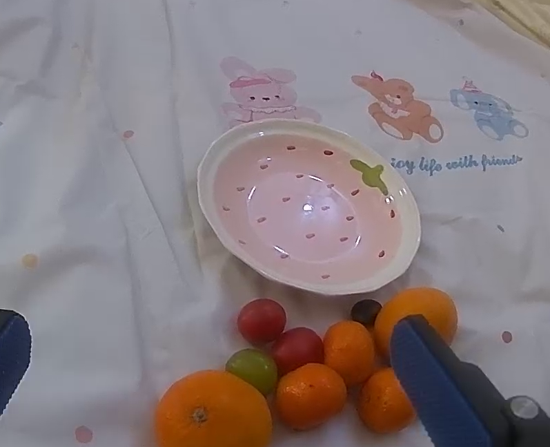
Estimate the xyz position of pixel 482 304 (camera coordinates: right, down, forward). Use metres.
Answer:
(0.180, 0.070, 0.331)

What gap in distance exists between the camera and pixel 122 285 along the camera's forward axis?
10.66 inches

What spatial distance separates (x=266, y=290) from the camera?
30.8 centimetres

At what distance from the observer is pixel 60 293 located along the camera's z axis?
0.820ft

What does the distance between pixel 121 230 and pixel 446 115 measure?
1.415ft

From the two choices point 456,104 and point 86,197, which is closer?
point 86,197

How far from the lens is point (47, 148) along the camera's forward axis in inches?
13.00

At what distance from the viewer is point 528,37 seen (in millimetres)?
778

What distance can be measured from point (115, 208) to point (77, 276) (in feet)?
0.23

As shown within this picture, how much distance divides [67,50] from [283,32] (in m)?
0.31

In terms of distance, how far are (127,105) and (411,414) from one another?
374 millimetres

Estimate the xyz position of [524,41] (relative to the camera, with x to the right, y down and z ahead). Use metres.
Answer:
(0.549, -0.366, 0.732)

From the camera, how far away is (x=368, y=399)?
0.25m

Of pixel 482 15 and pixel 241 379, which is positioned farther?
pixel 482 15

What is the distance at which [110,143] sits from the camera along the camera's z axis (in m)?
0.36

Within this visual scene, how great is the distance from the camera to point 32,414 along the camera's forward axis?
191mm

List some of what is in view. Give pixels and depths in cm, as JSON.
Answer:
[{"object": "bare plate", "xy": [403, 259], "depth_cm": 33.5}, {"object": "fruits", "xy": [316, 372], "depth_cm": 24.5}]

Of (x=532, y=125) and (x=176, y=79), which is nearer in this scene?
(x=176, y=79)
